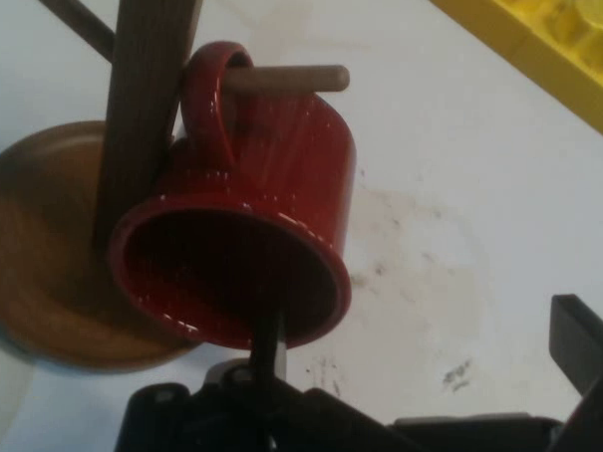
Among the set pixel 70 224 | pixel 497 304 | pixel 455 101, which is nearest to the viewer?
pixel 70 224

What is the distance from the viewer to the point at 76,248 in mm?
307

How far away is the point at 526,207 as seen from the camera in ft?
1.517

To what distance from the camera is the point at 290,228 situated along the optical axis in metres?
0.219

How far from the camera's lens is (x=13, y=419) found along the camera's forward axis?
267 mm

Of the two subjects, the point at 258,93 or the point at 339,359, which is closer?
the point at 258,93

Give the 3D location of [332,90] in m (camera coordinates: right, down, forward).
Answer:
(0.011, -0.048, 0.211)

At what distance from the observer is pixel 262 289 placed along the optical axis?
293 millimetres

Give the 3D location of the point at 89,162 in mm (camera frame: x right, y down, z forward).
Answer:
(-118, -35, 338)

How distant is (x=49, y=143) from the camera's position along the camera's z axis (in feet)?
1.092

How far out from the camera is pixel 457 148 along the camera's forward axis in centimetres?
47.3

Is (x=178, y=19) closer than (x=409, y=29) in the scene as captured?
Yes

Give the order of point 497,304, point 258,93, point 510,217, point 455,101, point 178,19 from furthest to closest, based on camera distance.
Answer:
point 455,101
point 510,217
point 497,304
point 258,93
point 178,19

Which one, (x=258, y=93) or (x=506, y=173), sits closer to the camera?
(x=258, y=93)

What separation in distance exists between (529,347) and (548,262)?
7.8 centimetres

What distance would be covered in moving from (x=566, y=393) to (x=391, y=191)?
0.558 feet

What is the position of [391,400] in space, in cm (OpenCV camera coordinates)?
(4.9, 9.7, 33.4)

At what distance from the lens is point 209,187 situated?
220 mm

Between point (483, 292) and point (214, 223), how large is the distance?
19.6 centimetres

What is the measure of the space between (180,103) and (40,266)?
0.131m

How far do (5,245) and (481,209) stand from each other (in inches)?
12.37

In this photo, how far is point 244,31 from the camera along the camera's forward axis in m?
0.464

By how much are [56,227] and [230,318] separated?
4.06 inches
